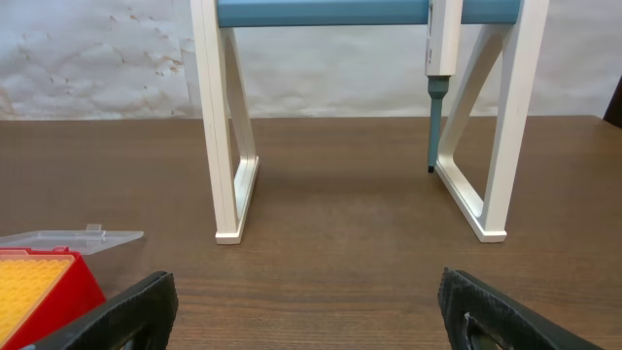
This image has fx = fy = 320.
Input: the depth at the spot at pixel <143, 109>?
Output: 630 mm
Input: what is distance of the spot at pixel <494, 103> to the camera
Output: 623 mm
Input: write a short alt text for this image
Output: a robot gripper's view of a tool hanging from a white and blue stand on a wooden table, with a red and yellow box off to the left.
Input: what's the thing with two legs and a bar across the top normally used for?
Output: it's a stand for hanging tools up so they stay upright and off the table.
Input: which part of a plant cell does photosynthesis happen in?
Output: the chloroplasts
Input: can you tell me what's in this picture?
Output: a white stand with a blue bar sits on a brown wooden table with a slim white and teal tool hanging from it, a red box with a yellow-orange top at the lower left, and dark gripper fingers at the bottom.
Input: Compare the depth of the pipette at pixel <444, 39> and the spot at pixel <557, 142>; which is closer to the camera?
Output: the pipette at pixel <444, 39>
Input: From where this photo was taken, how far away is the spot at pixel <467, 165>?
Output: 479 mm
